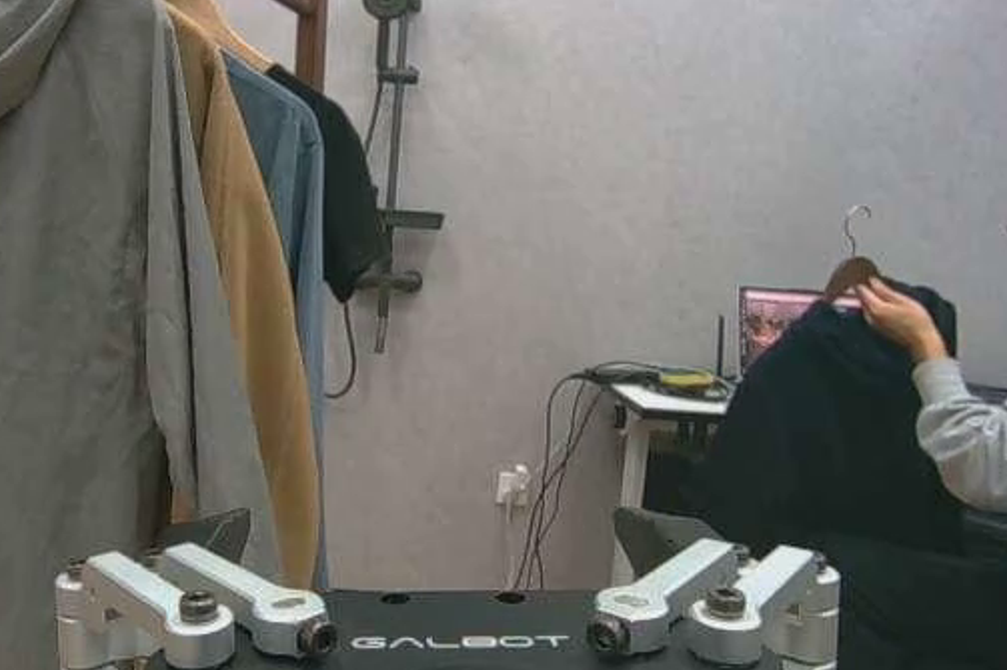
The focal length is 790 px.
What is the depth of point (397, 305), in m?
2.093
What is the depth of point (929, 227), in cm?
204.4
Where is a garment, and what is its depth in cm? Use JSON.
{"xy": [357, 243], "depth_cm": 98.3}
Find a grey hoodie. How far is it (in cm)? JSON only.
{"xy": [63, 353], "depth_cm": 63.4}
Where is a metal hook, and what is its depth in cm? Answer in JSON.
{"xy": [859, 211], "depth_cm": 203.2}
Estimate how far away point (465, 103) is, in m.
2.028
